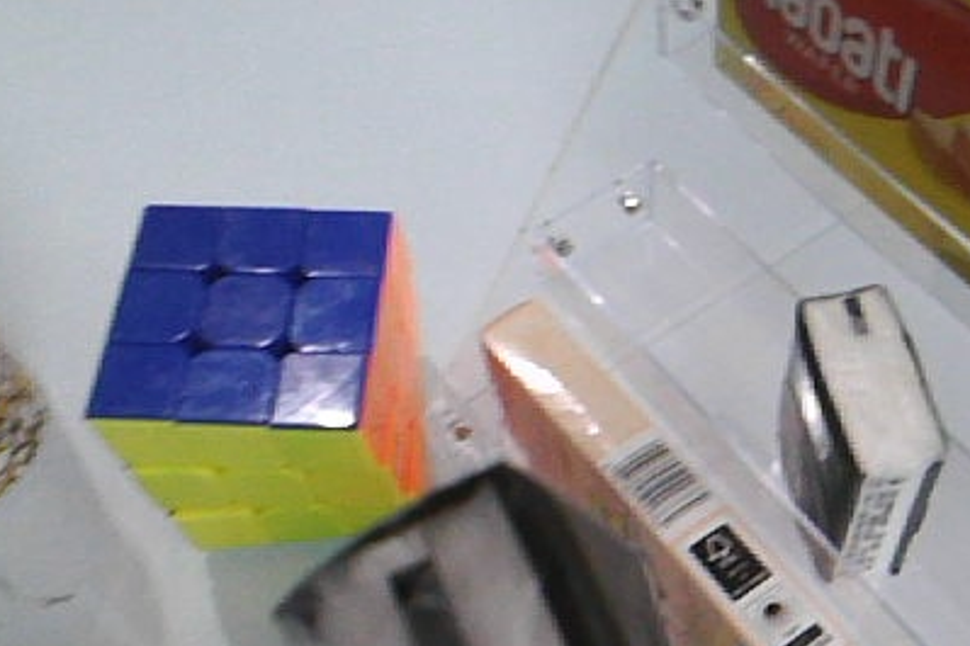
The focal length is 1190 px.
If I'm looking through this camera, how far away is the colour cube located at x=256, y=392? 38.0 cm
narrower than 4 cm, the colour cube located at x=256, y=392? No
